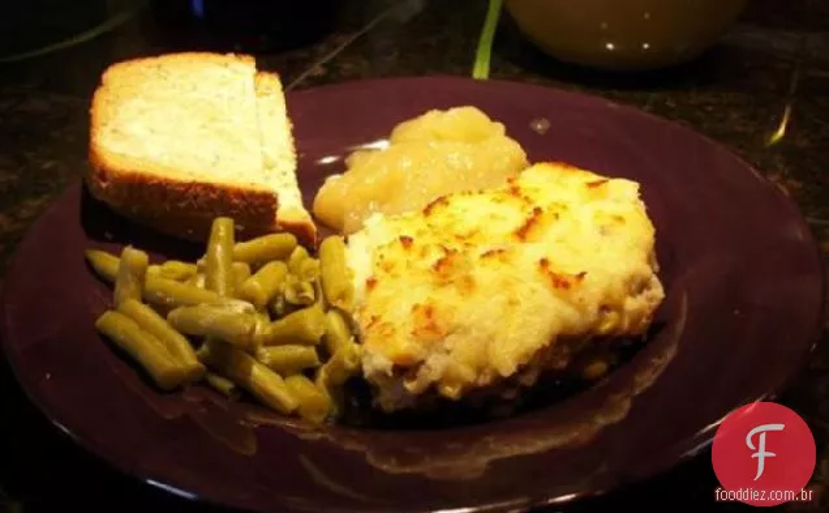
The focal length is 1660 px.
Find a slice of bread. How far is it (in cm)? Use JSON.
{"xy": [197, 146], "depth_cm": 65.7}
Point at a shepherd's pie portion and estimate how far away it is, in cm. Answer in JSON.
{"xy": [501, 283], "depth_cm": 51.0}
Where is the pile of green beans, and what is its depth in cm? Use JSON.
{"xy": [237, 319], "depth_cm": 52.1}
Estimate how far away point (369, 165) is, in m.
0.643
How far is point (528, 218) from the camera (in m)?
0.538
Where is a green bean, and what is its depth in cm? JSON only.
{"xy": [142, 349], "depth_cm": 52.0}
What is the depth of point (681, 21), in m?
0.713
